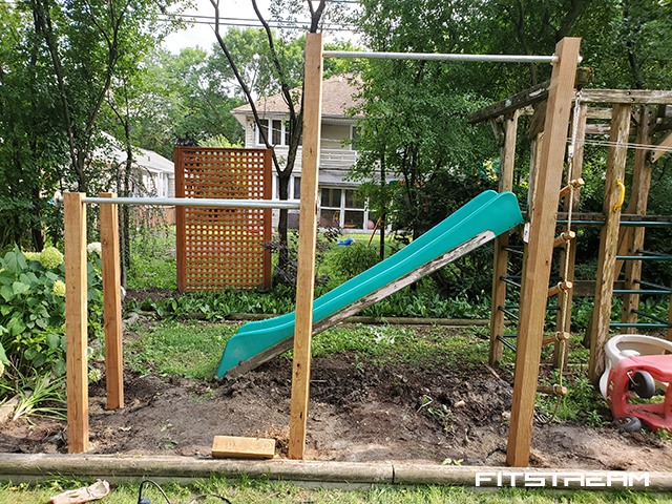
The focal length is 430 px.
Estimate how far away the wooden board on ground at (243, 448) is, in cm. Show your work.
Opposite edges: (212, 446), (274, 448)
Physical span ≈ 30.2 cm
Span in the image = sqrt((274 - 212)^2 + (448 - 446)^2) = 62 px
Distance = focal length * physical span / span in the image = 430 * 30.2 / 62 = 209.5 cm
